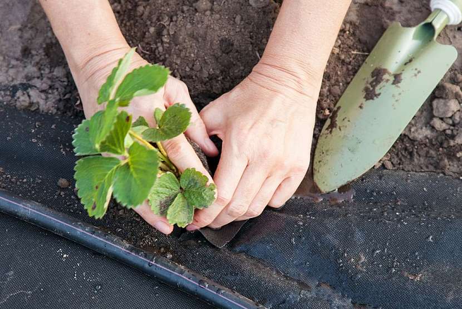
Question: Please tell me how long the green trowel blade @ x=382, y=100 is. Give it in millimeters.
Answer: I'd say 180 mm.

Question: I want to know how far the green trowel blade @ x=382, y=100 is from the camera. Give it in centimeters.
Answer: 54.0 cm from the camera.

